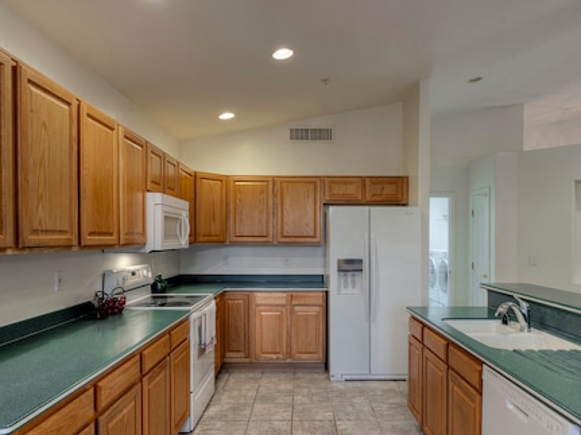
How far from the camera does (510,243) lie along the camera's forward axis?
4.65 metres

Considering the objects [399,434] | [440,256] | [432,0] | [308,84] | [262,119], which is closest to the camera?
[432,0]

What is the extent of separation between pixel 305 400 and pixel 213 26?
3.10 m

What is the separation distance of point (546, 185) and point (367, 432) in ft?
12.9

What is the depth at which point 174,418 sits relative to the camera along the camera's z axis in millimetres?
2554

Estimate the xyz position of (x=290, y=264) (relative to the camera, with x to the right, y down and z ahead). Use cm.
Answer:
(3, 59, 464)

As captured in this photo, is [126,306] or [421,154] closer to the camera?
[126,306]

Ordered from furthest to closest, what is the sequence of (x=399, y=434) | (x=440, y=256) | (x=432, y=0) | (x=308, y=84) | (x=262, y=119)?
(x=440, y=256) > (x=262, y=119) > (x=308, y=84) > (x=399, y=434) > (x=432, y=0)

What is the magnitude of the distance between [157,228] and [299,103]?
2.07 m

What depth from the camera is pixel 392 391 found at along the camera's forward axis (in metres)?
3.48

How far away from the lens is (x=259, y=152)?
4679mm

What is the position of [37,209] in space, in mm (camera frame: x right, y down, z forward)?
(-1089, -35, 1734)

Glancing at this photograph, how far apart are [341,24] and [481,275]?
3.96 metres

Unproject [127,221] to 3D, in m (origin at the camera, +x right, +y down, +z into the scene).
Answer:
(-1.05, 0.03, 2.53)

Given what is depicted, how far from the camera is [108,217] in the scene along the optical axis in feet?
7.62

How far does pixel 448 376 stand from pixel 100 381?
1.82 meters

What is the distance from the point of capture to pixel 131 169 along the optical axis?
263cm

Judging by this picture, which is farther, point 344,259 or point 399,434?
point 344,259

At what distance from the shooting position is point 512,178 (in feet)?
15.4

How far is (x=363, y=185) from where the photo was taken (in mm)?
4247

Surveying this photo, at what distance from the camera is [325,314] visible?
403 cm

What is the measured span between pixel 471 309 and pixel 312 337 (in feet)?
5.98

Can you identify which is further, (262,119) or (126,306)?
(262,119)
